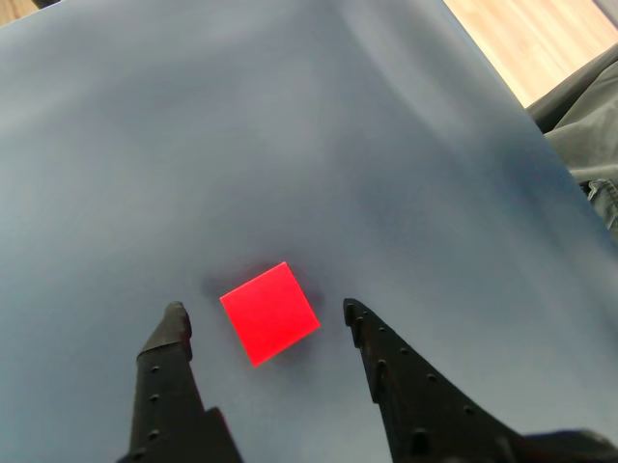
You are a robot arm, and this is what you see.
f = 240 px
Which has the larger depth value, the surface at (439,285) or the surface at (265,430)?
surface at (439,285)
Checking: how far is the surface at (440,276) from the surface at (439,285)? Give it in cm.
0.6
Say how far the surface at (167,290) is from the surface at (265,430). Give it in cm.
10.0
